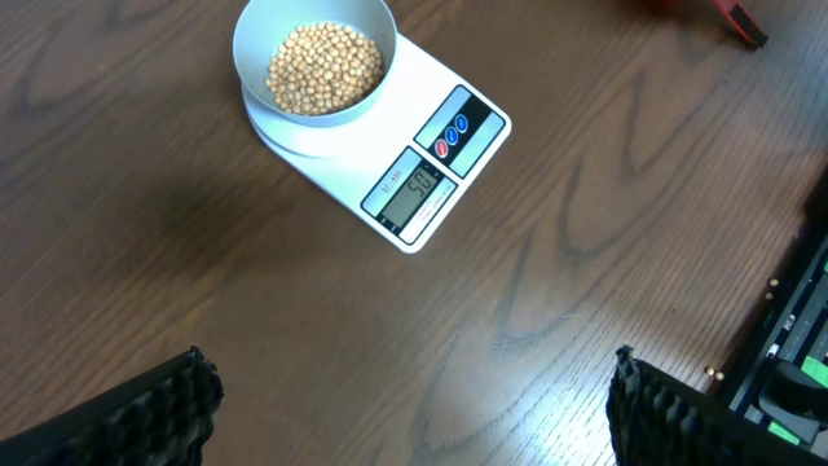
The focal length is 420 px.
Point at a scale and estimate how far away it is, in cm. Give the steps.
Position in the image: (395, 162)
Endpoints: (318, 186), (422, 51)
Size in pixels = sqrt((422 - 318)**2 + (186 - 51)**2) = 170 px
Actual size ~ 15.4 cm
Distance from the camera = focal length * actual size / size in pixels = 420 * 15.4 / 170 = 38.0 cm
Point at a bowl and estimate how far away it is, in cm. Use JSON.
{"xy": [277, 21], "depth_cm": 33.5}
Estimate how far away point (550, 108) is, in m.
0.395
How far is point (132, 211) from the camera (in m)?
0.365
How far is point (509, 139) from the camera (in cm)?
38.8
